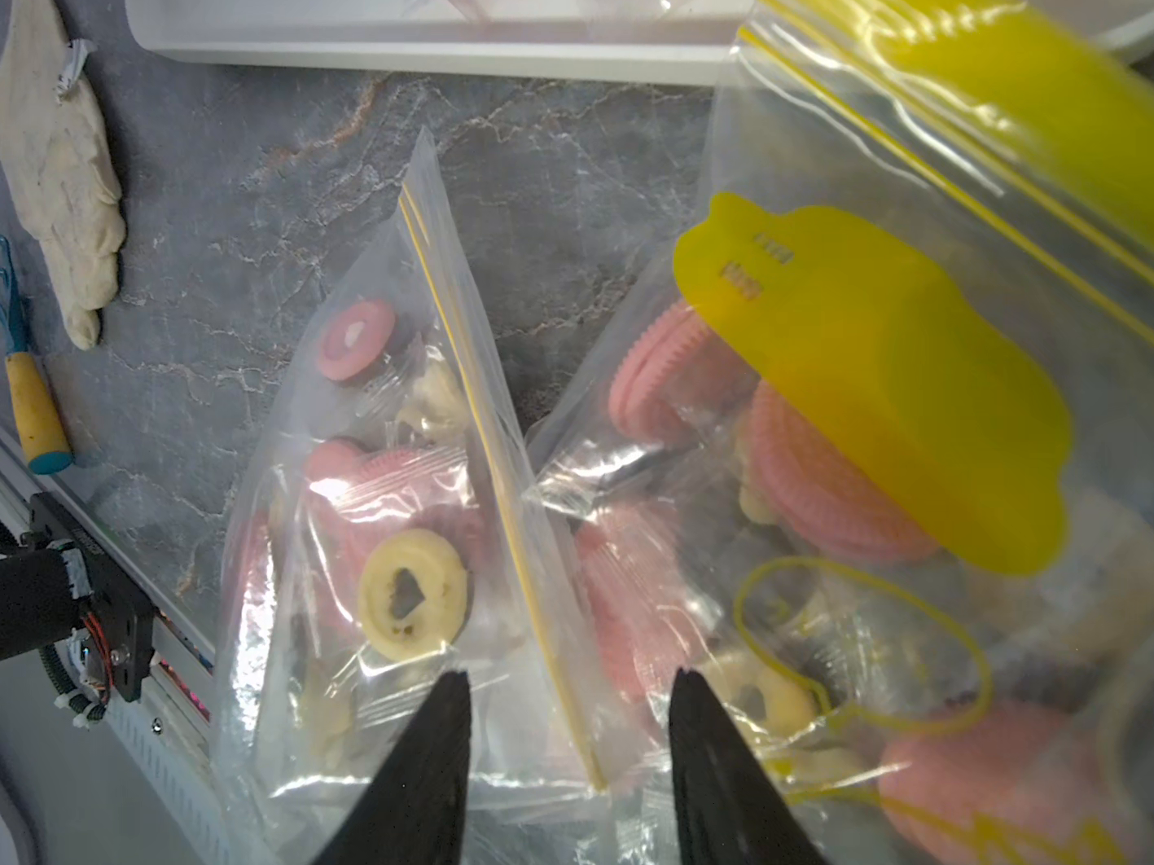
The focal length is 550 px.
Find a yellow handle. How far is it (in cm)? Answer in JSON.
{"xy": [47, 448], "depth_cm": 39.9}
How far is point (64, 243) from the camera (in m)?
0.36
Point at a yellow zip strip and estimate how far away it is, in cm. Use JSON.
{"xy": [862, 122], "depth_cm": 10.4}
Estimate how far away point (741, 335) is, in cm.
9.4
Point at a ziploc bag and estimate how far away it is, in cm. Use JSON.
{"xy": [954, 407], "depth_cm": 8.9}
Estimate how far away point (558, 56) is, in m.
0.15
